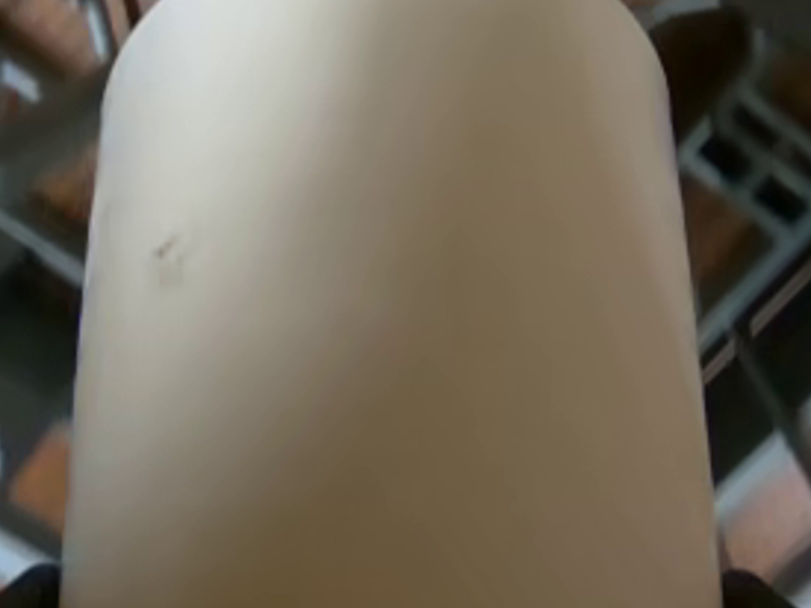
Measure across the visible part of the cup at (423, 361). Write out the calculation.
Actual size: about 5.5 cm
Opposite edges: (81, 361), (694, 361)
Apparent size = 694 - 81 = 613 px
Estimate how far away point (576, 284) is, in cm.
7.8
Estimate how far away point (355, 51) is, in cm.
8.0
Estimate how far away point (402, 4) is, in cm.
8.2
